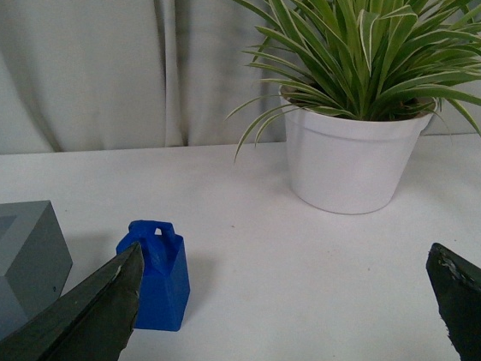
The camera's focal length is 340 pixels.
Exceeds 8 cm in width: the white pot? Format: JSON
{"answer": true}

